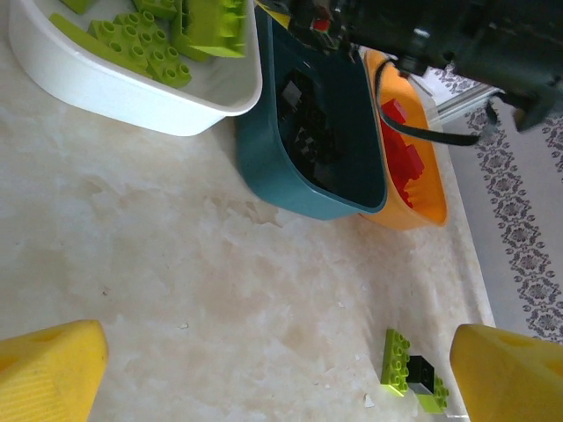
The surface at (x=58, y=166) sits twenty-one centimetres from the camera.
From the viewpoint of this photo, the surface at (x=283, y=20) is twenty-two centimetres away.
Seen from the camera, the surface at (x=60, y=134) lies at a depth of twenty-two centimetres.
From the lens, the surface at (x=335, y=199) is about twenty-nine centimetres away.
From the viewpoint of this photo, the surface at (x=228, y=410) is twenty-four centimetres away.
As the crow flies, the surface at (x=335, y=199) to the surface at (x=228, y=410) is eighteen centimetres.
